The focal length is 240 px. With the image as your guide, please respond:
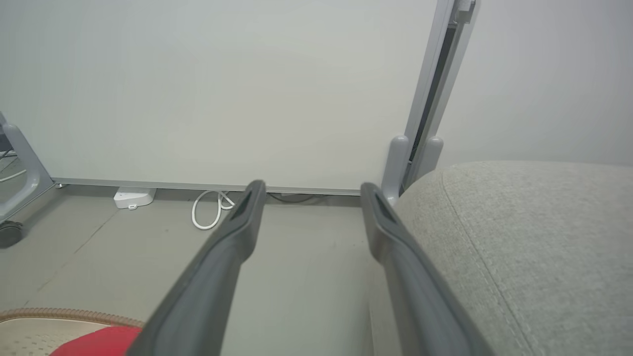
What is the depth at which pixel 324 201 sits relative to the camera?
2.346 ft

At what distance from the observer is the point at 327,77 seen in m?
0.475

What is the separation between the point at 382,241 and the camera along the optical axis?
3.13 inches

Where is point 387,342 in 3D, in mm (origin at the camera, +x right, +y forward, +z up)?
(79, 254, -178)

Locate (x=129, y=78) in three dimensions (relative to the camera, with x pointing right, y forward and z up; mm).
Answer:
(-378, 483, 203)

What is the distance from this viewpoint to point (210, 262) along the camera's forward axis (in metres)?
0.069

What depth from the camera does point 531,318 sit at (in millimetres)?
132

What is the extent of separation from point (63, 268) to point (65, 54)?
0.457 metres

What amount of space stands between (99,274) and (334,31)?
0.690 metres

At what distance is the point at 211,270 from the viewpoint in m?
0.067

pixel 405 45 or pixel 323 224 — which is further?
pixel 323 224

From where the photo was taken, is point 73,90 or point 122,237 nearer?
point 73,90

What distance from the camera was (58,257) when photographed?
52.7cm

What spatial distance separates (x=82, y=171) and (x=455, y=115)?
93.8 cm

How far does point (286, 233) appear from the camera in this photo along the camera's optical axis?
614 mm

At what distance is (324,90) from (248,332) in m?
0.478

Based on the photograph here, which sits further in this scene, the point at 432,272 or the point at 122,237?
the point at 122,237

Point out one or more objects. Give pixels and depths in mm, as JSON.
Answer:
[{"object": "seat", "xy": [534, 237], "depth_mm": 168}]
